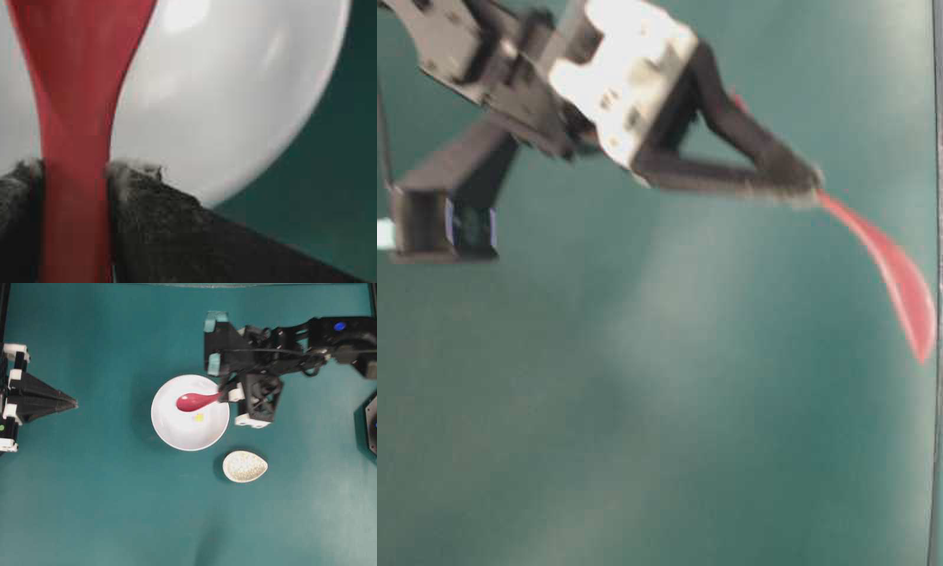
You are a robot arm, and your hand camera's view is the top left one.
Operator: how about the point at (315,121), is it farther than 30 in from the camera
A: Yes
B: No
Robot: B
Operator: The bowl at (257,15) — depth?
A: 26 in
B: 12 in
C: 17 in
Robot: B
Operator: How far does the camera sit from the point at (252,34)?
A: 19 in
B: 12 in
Robot: B
Operator: Length of the straight line joining the bowl at (257,15) and the point at (68,183)?
A: 1 in
B: 2 in
C: 6 in
D: 3 in
Robot: C
Operator: At what distance from the camera does the point at (204,160) appear?
A: 5 in
B: 11 in
Robot: B
